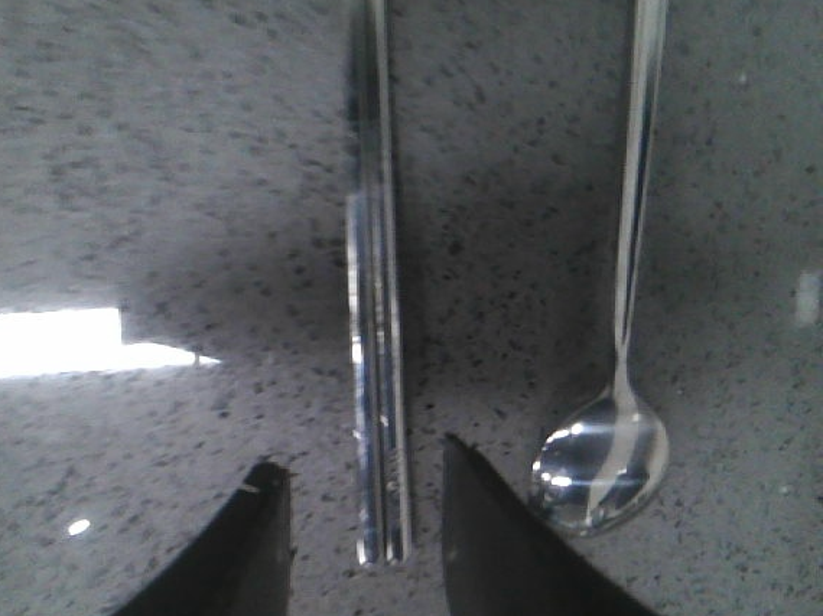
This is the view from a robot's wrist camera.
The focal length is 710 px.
Side offset from my fingertips to the spoon seen at column 599, row 465? I need it in centimeters. Roughly is fine. Write numbers in words.
Right six centimetres.

What forward distance along the approach axis separates the fingertips from the spoon seen at column 599, row 465? I need it in centimeters. Roughly is fine. Write numbers in words.
Seven centimetres.

